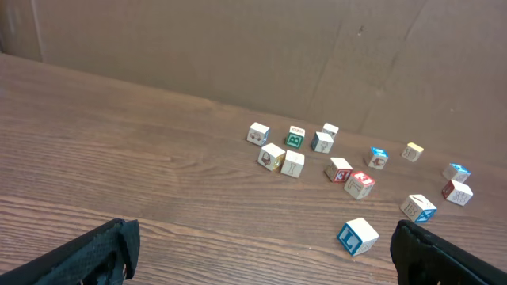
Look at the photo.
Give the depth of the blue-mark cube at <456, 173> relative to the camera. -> Approximately 53.2 cm.
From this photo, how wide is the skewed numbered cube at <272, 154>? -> Around 3.7 cm, I'd say.
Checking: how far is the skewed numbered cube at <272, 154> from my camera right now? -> Roughly 41.2 cm from the viewpoint.
